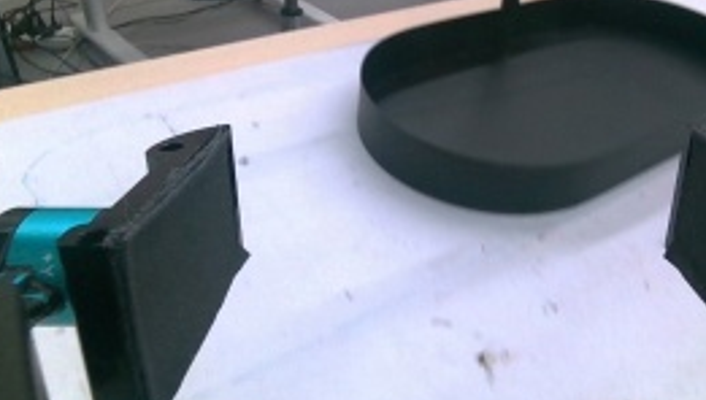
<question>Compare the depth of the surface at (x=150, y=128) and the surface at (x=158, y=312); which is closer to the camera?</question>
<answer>The surface at (x=158, y=312)</answer>
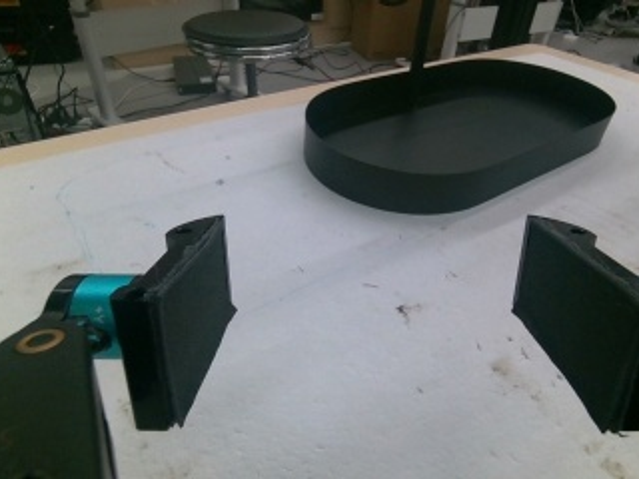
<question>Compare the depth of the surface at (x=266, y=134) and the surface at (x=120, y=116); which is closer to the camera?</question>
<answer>The surface at (x=266, y=134)</answer>
